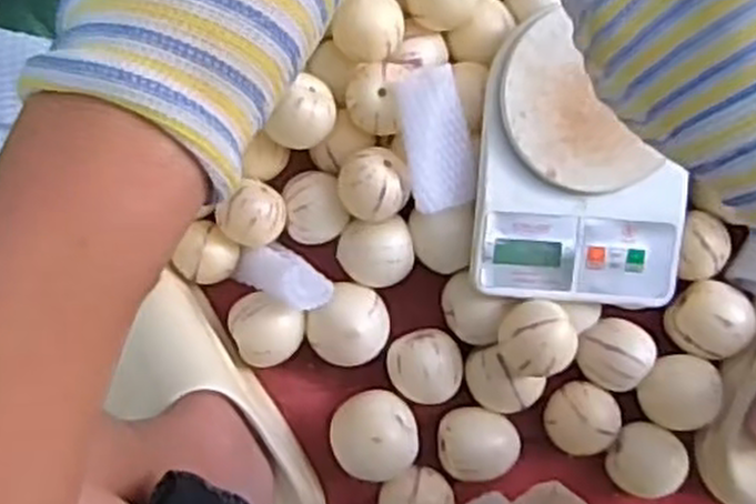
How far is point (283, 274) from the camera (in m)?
0.671
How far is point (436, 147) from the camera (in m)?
0.632
